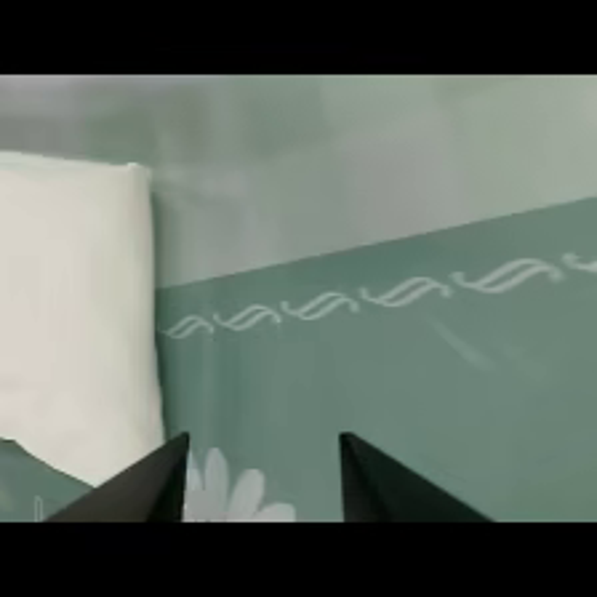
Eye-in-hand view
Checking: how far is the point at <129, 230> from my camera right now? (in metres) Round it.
0.29 m.

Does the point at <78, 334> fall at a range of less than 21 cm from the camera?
no

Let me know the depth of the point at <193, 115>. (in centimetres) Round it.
Estimated at 26 cm.

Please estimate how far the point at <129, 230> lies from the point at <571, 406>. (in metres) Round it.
Roughly 0.20 m.

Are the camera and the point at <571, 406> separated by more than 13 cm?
yes

